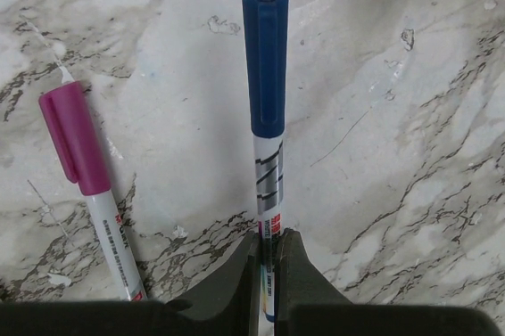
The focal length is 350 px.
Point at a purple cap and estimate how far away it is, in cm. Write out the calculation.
Position in the image: (62, 105)
Edges: (57, 88), (93, 194)
Size in the image = sqrt((93 - 57)^2 + (194 - 88)^2) = 112 px
Real size ≈ 4.0 cm
Depth = focal length * real size / size in the image = 350 * 4.0 / 112 = 12.5 cm
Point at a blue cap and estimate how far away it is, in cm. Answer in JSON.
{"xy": [264, 3], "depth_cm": 8.1}
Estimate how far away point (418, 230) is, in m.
0.181
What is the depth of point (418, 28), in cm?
15.1
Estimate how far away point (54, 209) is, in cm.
14.3
